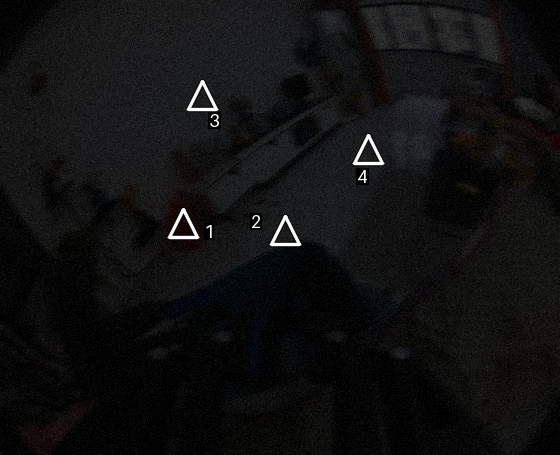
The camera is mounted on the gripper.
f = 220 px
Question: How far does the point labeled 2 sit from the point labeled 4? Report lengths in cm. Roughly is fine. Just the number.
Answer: 116

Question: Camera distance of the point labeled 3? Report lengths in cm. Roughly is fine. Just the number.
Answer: 136

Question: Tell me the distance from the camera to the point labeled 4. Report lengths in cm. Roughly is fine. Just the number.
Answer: 172

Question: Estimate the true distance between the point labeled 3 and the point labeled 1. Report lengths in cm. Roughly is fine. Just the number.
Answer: 105

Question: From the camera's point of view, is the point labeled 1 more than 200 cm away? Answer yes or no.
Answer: No

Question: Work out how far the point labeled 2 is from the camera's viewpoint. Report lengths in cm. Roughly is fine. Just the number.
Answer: 134

